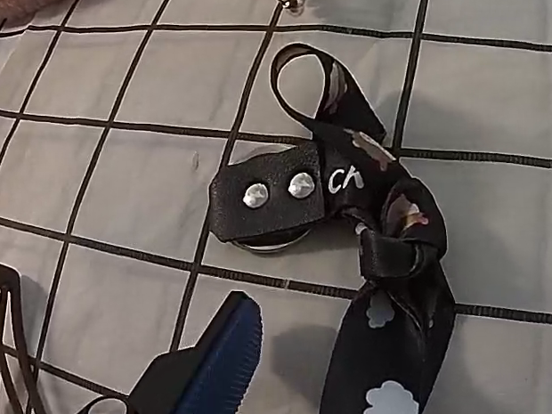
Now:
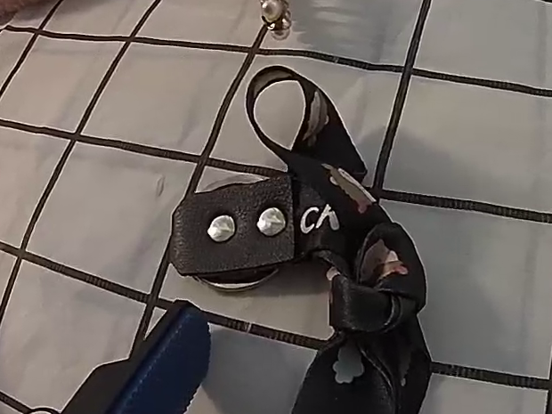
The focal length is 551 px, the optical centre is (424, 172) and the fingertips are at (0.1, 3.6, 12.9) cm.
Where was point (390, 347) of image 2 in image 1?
[417, 292]
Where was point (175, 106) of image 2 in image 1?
[202, 86]
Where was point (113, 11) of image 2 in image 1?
[132, 1]
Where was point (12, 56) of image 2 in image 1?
[38, 54]
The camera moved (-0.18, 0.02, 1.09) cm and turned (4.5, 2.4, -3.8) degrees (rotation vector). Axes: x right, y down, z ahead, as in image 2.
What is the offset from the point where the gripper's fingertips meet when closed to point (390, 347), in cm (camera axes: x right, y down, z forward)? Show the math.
In image 1: (417, 292)
Lens distortion: too large to triangulate
Depth ~ 10.6 cm
Right of the camera = (x - centre x) * depth / focal length = (390 - 424) * 10.6 / 551 = -0.7 cm
Down from the camera = (y - centre y) * depth / focal length = (347 - 172) * 10.6 / 551 = 3.4 cm
From the fingertips = (right, down, depth) - fingertips = (-0.7, 3.4, 10.6) - (0.1, 3.6, 12.9) = (-0.8, -0.2, -2.3) cm
Between the fingers? yes
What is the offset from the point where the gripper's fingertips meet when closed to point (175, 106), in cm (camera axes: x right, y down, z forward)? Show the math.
In image 1: (202, 86)
Lens distortion: too large to triangulate
Depth ~ 14.7 cm
Right of the camera ~ -7.2 cm
Down from the camera ~ -1.9 cm
From the fingertips = (right, down, depth) - fingertips = (-7.2, -1.9, 14.7) - (0.1, 3.6, 12.9) = (-7.3, -5.5, 1.8) cm
Between the fingers? no
